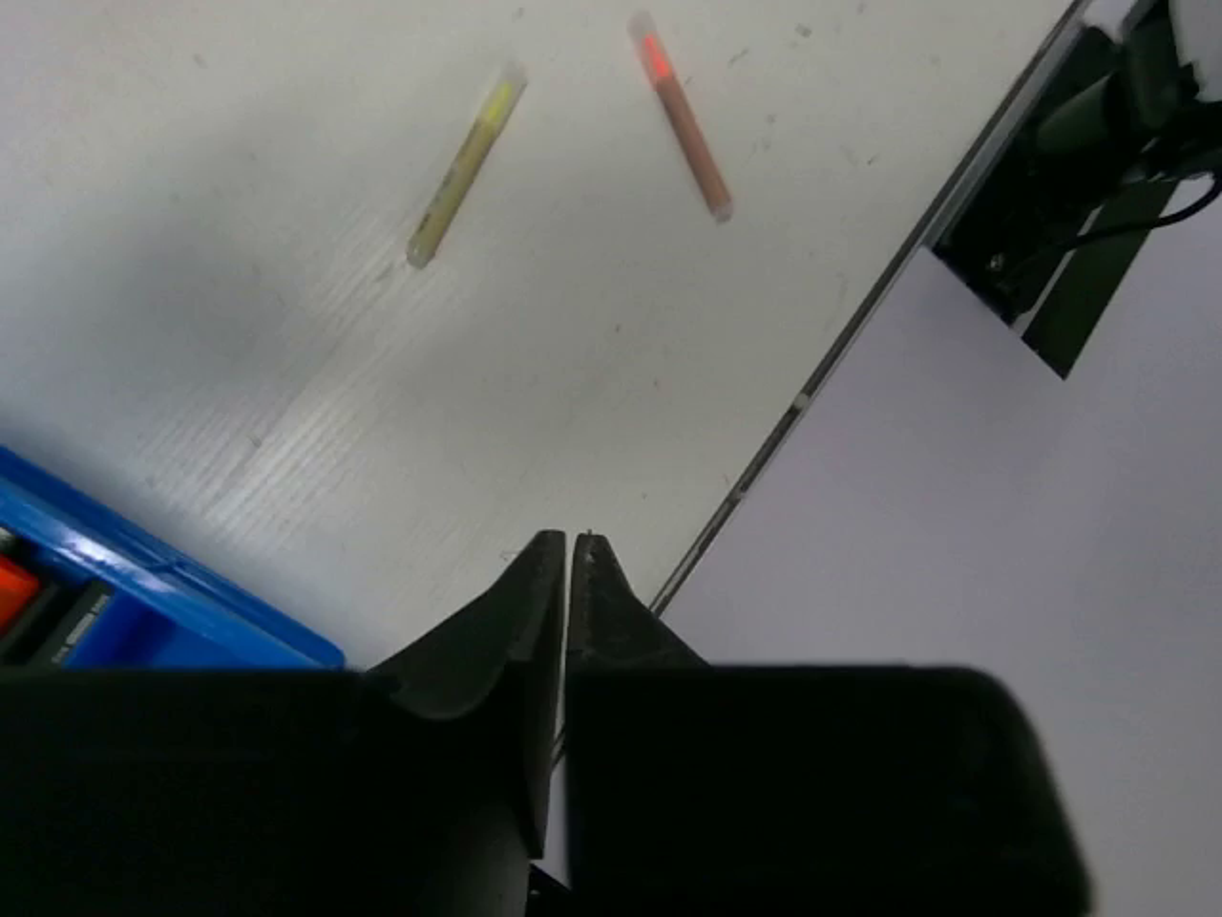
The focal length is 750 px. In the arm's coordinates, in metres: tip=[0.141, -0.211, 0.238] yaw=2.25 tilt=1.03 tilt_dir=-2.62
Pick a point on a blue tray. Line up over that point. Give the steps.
Blue tray: at (176, 616)
Going straight down, the gripper lands at: (471, 554)
Offset right in the picture ~ -0.110 m
Offset up in the picture ~ -0.023 m
Picture right, in the arm's axes = (cos(yaw), sin(yaw)) = (cos(2.25), sin(2.25)) = (-0.628, 0.778)
Picture up, in the arm's axes = (-sin(yaw), cos(yaw)) = (-0.778, -0.628)
Move = offset right * picture right + offset up * picture up = -0.110 * (-0.628, 0.778) + (-0.023) * (-0.778, -0.628) = (0.087, -0.071) m
Goal = tip + move = (0.141, -0.211) + (0.087, -0.071) = (0.228, -0.282) m
Length of the move = sqrt(0.087**2 + (-0.071)**2) = 0.112 m
Lined up already (within 0.02 m)? 0.112 >= 0.02, so no
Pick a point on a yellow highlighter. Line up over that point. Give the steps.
Yellow highlighter: at (489, 123)
Going straight down, the gripper lands at: (471, 554)
Offset right in the picture ~ 0.004 m
Offset up in the picture ~ 0.222 m
Picture right, in the arm's axes = (cos(yaw), sin(yaw)) = (cos(2.25), sin(2.25)) = (-0.628, 0.778)
Picture up, in the arm's axes = (-sin(yaw), cos(yaw)) = (-0.778, -0.628)
Move = offset right * picture right + offset up * picture up = 0.004 * (-0.628, 0.778) + 0.222 * (-0.778, -0.628) = (-0.175, -0.136) m
Goal = tip + move = (0.141, -0.211) + (-0.175, -0.136) = (-0.034, -0.347) m
Length of the move = sqrt((-0.175)**2 + (-0.136)**2) = 0.222 m
Lined up already (within 0.02 m)? 0.222 >= 0.02, so no
